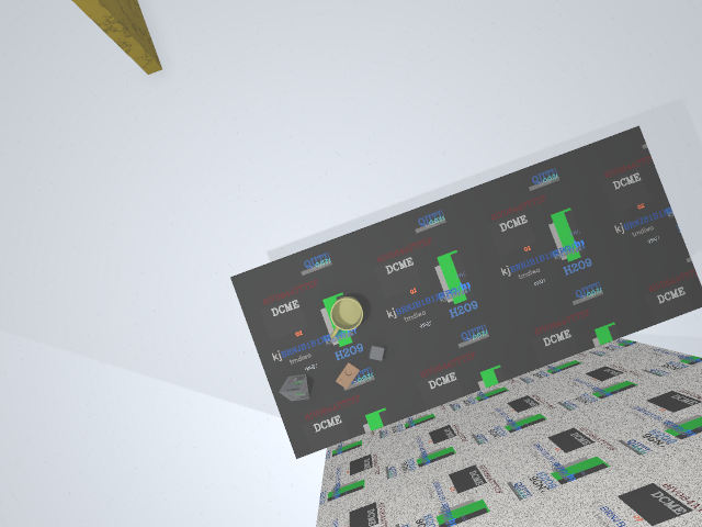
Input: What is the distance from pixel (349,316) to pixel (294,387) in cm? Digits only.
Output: 24
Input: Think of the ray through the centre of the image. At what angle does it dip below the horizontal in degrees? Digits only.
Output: 89
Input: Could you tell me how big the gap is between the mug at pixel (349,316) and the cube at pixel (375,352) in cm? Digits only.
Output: 7
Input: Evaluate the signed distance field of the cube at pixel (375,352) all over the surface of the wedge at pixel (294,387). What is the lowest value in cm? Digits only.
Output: 18
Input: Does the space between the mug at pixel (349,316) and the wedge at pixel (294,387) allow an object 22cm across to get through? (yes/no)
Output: no
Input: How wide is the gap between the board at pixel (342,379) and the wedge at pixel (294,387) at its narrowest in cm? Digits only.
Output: 8
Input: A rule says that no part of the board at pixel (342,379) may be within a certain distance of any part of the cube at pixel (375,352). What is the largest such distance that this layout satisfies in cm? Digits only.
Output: 4
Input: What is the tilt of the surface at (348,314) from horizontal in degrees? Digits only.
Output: 0
